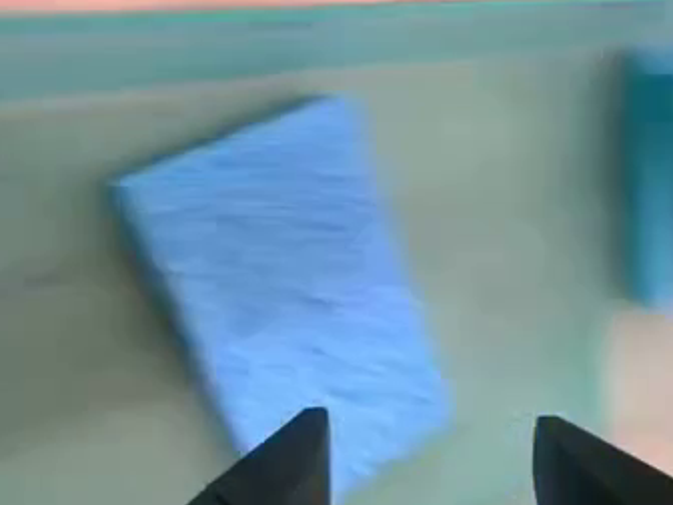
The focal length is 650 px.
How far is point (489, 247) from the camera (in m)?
0.219
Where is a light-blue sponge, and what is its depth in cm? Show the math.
Position in the image: (281, 291)
Edges: (229, 133), (365, 478)
Size in pixels = sqrt((365 - 229)^2 + (478 - 133)^2) = 371 px
True size ≈ 9.9 cm
Depth = focal length * true size / size in pixels = 650 * 9.9 / 371 = 17.3 cm
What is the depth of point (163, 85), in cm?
15.1
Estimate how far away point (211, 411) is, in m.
0.177
